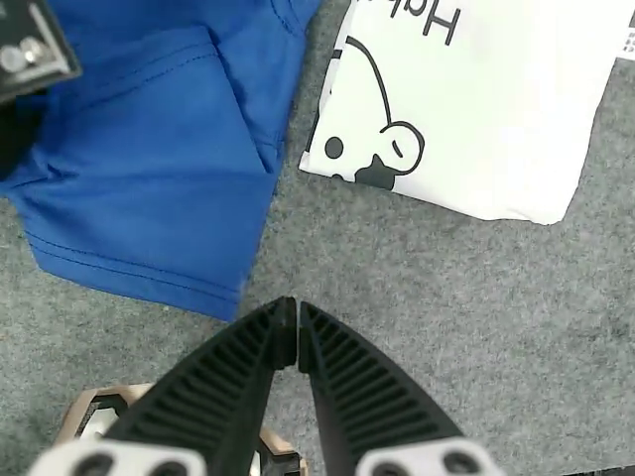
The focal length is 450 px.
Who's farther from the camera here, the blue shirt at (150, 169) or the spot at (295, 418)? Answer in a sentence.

Checking the blue shirt at (150, 169) against the spot at (295, 418), the farther from the camera turns out to be the spot at (295, 418).

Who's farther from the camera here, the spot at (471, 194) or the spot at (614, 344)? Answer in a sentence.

Checking the spot at (471, 194) against the spot at (614, 344), the farther from the camera turns out to be the spot at (614, 344).

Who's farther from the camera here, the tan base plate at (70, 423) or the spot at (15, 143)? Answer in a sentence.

Checking the tan base plate at (70, 423) against the spot at (15, 143), the farther from the camera turns out to be the tan base plate at (70, 423).

